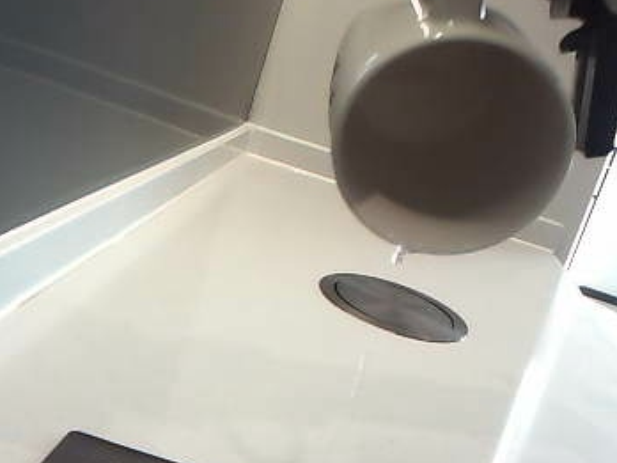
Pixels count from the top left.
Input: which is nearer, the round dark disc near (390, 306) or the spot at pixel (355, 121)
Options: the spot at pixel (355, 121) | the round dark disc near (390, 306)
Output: the spot at pixel (355, 121)
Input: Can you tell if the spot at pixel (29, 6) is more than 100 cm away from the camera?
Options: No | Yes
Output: No
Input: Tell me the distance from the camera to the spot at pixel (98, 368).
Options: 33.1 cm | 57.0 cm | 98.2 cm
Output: 57.0 cm
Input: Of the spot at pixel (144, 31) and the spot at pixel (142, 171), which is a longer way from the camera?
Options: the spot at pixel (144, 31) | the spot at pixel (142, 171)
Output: the spot at pixel (142, 171)
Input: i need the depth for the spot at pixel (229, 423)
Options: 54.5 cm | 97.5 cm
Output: 54.5 cm
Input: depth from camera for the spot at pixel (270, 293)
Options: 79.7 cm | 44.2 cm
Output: 79.7 cm
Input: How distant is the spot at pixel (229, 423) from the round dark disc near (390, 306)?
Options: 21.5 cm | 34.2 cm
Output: 34.2 cm
